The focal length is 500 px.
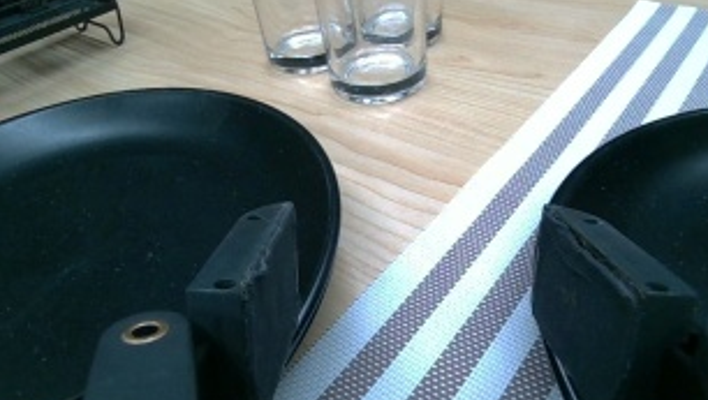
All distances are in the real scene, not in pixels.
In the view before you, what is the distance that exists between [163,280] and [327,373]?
0.220ft

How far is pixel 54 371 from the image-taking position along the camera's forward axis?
0.497 feet

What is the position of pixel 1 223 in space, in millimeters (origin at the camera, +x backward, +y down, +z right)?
(-215, 10, -147)

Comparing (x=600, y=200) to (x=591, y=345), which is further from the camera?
(x=600, y=200)

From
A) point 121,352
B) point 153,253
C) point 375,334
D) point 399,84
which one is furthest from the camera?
point 399,84

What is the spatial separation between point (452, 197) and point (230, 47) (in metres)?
0.232

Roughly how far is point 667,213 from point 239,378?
0.170 m

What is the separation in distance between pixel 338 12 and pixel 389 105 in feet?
0.184

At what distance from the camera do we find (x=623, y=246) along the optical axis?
8.2cm

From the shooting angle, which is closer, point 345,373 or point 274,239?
point 274,239

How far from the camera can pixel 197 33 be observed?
40.2 cm

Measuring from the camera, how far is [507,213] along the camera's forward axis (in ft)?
0.675

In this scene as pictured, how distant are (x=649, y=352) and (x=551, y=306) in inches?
1.01

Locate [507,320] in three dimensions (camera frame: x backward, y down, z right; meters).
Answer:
(-0.166, 0.041, 0.052)

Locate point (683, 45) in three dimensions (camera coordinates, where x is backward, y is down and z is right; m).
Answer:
(-0.296, -0.093, 0.198)

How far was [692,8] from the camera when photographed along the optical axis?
1.089 ft

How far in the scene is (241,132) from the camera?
0.746ft

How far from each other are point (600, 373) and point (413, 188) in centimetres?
15.3

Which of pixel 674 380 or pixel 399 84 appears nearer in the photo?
pixel 674 380

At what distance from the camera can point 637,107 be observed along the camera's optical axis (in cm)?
25.3

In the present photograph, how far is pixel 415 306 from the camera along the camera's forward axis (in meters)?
0.176

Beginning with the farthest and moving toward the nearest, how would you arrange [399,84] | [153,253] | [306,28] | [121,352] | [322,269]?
1. [306,28]
2. [399,84]
3. [153,253]
4. [322,269]
5. [121,352]

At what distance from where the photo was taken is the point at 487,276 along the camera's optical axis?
18.2 centimetres
